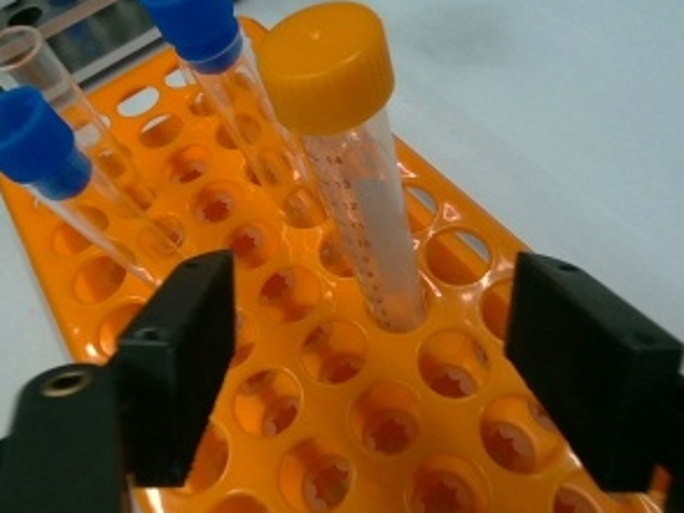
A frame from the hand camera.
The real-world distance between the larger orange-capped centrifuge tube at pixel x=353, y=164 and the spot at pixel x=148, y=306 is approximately 4.1 centimeters.
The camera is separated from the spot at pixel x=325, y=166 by 8.9 centimeters.
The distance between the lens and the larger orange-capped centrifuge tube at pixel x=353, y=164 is 8.9 centimeters.
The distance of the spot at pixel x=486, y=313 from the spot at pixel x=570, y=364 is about 6.2 centimeters.
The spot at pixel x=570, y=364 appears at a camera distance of 7.9 centimeters.
